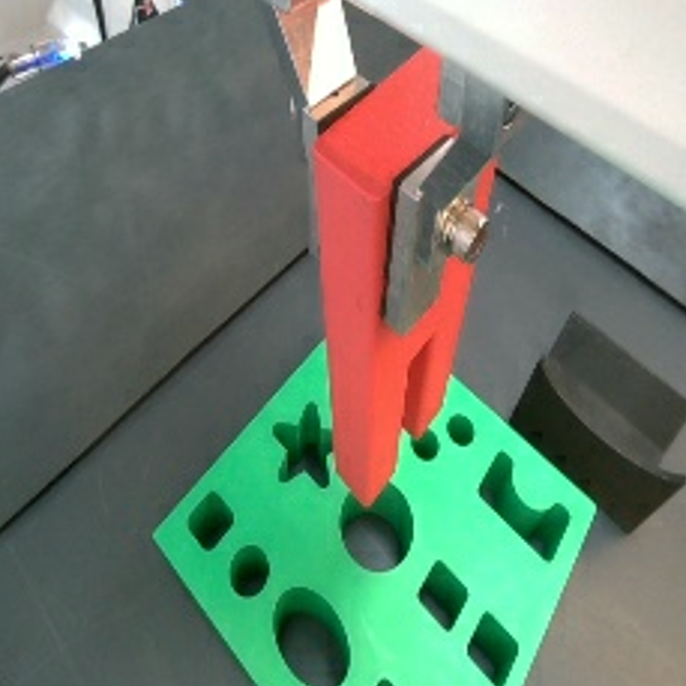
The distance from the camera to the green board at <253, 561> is 33.4cm.
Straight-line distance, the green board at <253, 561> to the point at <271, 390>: 13.3cm.
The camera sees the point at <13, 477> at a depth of 37.5cm.
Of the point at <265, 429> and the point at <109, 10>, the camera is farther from the point at <109, 10>.
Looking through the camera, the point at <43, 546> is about 35.9cm away.
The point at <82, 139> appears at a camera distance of 59.0cm.
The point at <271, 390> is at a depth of 43.7cm.
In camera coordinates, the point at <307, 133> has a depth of 13.4cm.
